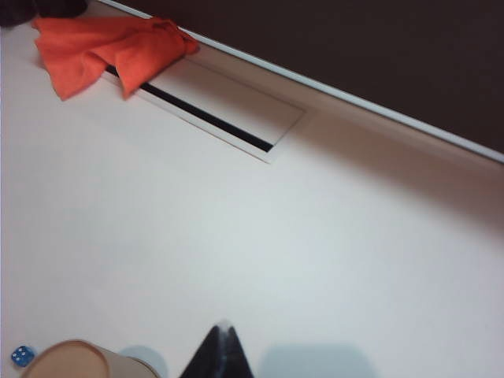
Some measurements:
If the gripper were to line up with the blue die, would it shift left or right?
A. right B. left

B

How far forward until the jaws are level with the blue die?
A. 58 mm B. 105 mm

B

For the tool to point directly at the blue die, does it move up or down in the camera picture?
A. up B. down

B

